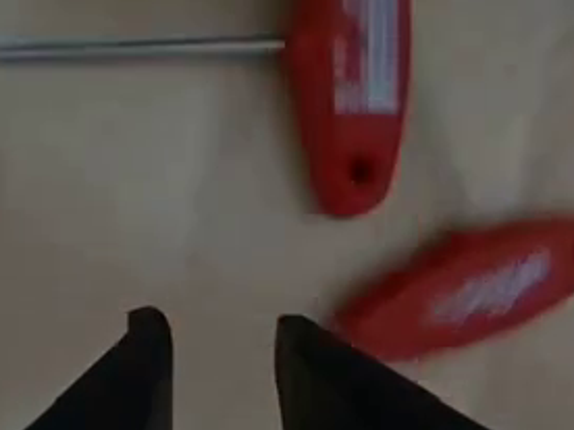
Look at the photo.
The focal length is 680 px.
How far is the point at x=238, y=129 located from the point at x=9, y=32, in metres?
0.054 metres
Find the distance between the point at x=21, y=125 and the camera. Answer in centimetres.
13.4 centimetres
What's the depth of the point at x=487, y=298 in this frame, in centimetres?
17.0 centimetres
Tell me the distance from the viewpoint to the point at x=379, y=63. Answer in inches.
5.9 inches
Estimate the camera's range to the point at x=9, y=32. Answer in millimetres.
133 millimetres
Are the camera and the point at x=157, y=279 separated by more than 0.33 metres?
no
